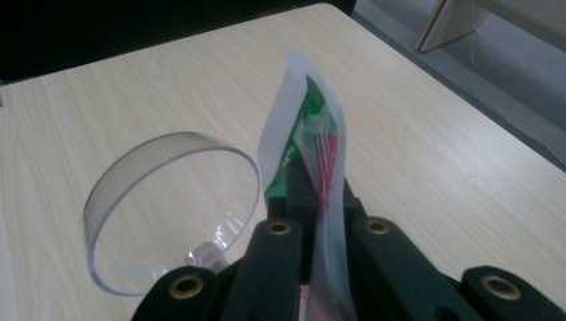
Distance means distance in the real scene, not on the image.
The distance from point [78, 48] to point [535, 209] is 73.8 centimeters.
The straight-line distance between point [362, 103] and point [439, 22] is 137.8 centimeters.
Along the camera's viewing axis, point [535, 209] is 32.4 centimeters out.
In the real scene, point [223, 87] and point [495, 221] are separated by 36.0 centimeters, point to point.
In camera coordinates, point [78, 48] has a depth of 52.8 centimeters.
